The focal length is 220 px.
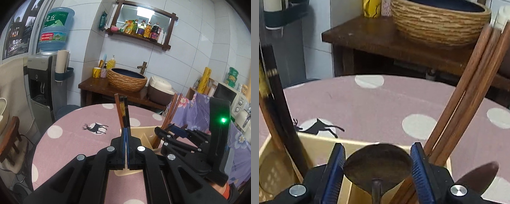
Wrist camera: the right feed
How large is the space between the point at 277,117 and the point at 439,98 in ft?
1.273

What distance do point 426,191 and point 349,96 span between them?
40.0 cm

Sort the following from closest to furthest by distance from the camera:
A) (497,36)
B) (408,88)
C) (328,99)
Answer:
(497,36)
(328,99)
(408,88)

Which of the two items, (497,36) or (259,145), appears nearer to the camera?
(497,36)

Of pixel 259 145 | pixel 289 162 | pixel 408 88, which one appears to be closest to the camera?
pixel 289 162

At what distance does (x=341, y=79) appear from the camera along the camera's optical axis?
521 mm

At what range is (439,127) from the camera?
154mm

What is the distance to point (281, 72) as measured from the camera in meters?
0.874

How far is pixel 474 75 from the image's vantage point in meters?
0.142

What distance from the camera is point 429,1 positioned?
0.884 metres

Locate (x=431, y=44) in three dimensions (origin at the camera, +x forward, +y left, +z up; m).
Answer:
(0.703, -0.154, 0.188)

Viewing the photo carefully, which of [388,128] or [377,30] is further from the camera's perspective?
[377,30]

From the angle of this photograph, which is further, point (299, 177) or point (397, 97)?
point (397, 97)

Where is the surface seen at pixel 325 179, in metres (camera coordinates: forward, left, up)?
(0.085, 0.024, -0.032)

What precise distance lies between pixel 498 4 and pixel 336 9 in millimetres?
733

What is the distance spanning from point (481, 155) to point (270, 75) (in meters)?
0.349

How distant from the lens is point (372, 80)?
0.527 m

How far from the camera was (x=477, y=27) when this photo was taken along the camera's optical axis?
647 mm

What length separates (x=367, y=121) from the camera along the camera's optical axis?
0.412 meters

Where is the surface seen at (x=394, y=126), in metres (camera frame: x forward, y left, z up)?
(0.407, -0.019, -0.044)

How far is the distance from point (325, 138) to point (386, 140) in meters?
0.219

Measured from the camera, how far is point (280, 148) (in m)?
0.164

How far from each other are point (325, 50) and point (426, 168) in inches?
35.41
